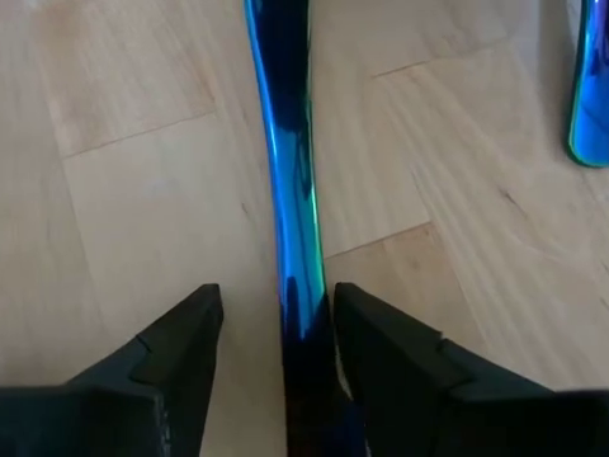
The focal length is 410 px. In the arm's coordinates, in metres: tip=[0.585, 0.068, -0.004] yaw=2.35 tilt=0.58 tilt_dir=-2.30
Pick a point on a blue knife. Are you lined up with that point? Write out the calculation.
Blue knife: pixel (287, 191)
Spot straight below the gripper: (283, 303)
Offset right in the picture ≈ 0.001 m
Offset up in the picture ≈ 0.027 m
Picture right, in the arm's axes = (cos(yaw), sin(yaw)) = (cos(2.35), sin(2.35)) = (-0.703, 0.711)
Picture up, in the arm's axes = (-sin(yaw), cos(yaw)) = (-0.711, -0.703)
Move = offset right × picture right + offset up × picture up = 0.001 × (-0.703, 0.711) + 0.027 × (-0.711, -0.703) = (-0.020, -0.018) m
Target = tip + move = (0.585, 0.068) + (-0.020, -0.018) = (0.565, 0.050) m
Length of the move = √((-0.020)² + (-0.018)²) = 0.027 m
Lined up (within 0.02 m)? 0.027 ≥ 0.02, so no
